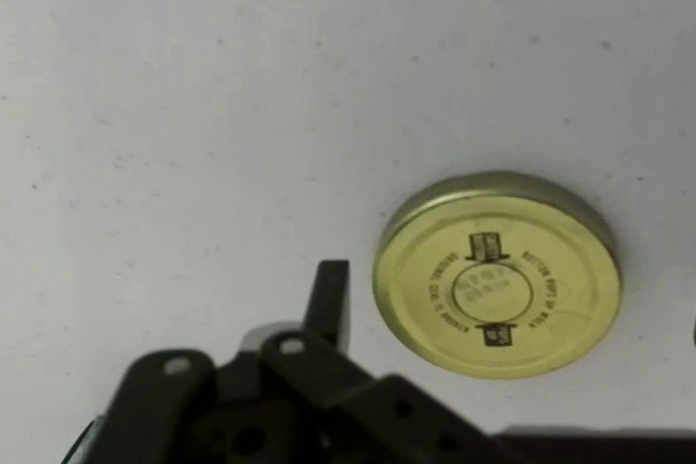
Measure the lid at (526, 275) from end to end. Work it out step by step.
Actual size ≈ 6.5 cm
Edge pixels: (373, 275), (618, 275)
Size in the image = 618 − 373 = 245 px
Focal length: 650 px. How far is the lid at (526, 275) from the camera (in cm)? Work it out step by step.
Depth = focal length × actual size ÷ size in the image = 650 × 6.5 ÷ 245 = 17.2 cm
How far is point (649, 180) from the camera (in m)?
0.159
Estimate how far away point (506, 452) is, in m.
0.082
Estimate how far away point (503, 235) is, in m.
0.164
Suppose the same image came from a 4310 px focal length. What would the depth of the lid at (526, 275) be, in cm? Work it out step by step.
Depth = focal length × actual size ÷ size in the image = 4310 × 6.5 ÷ 245 = 114.3 cm
